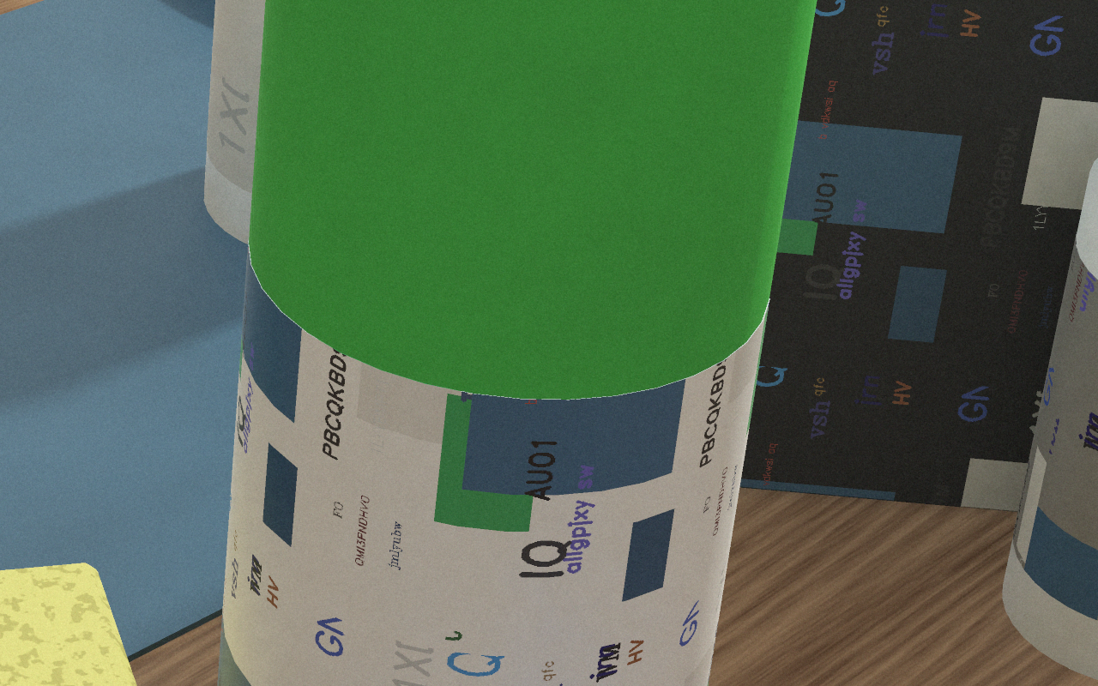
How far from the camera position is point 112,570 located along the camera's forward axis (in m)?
0.76

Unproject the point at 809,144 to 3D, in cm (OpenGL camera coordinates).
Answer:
(5.8, 4.4, -76.4)

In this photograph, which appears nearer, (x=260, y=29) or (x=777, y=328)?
(x=777, y=328)

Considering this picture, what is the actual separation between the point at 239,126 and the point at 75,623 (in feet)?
0.73

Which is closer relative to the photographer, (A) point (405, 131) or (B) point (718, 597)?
(A) point (405, 131)

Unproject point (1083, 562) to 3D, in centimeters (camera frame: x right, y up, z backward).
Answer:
(11.6, -4.8, -75.3)

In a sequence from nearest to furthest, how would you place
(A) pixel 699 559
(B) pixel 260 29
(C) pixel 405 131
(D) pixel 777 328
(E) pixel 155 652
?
(C) pixel 405 131
(A) pixel 699 559
(E) pixel 155 652
(D) pixel 777 328
(B) pixel 260 29

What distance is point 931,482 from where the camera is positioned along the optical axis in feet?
2.66

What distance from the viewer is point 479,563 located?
561 mm

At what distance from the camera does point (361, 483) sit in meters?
0.56

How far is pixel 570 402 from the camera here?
0.55m

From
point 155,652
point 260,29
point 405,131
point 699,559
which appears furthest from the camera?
point 260,29

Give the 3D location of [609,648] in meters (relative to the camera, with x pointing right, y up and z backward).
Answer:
(0.010, -0.051, -0.577)

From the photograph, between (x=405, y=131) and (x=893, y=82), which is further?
(x=893, y=82)

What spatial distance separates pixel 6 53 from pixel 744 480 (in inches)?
10.77

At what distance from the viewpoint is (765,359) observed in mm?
793

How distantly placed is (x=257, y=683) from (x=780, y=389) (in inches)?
9.09

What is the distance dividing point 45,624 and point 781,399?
199 mm

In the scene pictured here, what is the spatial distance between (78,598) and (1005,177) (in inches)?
9.01

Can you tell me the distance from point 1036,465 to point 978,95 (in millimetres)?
82

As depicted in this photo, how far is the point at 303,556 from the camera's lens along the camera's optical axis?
57.5cm

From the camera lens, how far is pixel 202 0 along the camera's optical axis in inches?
39.56

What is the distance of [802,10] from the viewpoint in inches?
21.20
